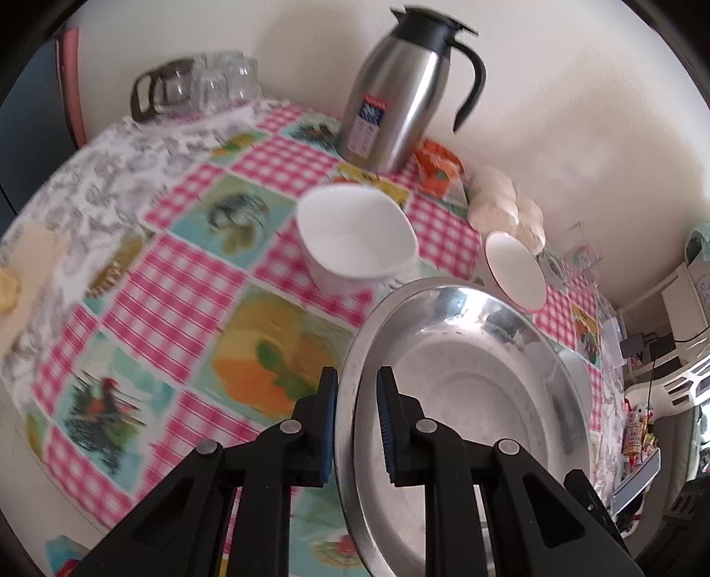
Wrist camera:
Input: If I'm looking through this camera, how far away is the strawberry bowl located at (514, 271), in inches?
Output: 13.1 in.
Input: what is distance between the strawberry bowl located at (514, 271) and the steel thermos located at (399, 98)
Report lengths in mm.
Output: 285 mm.
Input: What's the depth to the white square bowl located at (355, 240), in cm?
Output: 31.3 cm.
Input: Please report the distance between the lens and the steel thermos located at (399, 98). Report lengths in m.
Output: 0.281 m.
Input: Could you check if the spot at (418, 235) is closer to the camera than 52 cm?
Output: Yes.
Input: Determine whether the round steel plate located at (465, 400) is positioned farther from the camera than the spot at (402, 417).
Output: Yes.
